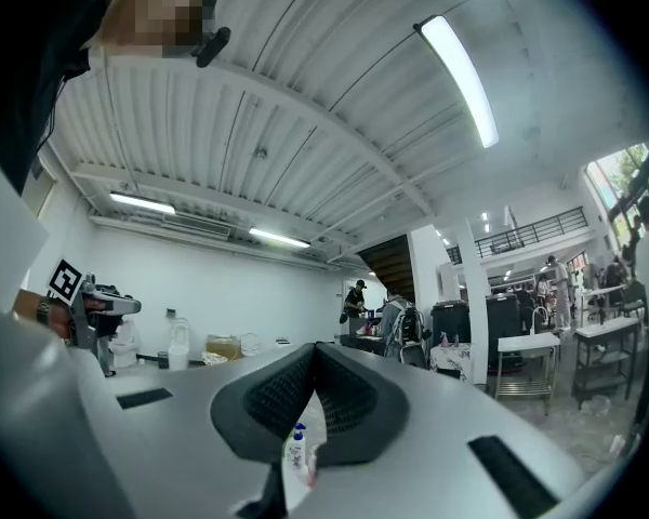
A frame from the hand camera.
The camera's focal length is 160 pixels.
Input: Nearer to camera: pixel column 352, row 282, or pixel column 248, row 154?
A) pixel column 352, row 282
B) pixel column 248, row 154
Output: B
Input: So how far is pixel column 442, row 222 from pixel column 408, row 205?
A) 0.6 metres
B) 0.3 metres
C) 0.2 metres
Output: A
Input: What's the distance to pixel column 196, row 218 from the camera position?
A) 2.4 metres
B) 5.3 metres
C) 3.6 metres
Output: A
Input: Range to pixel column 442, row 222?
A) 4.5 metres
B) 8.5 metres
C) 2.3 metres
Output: C
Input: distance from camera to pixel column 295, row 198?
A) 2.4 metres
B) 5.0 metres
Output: A
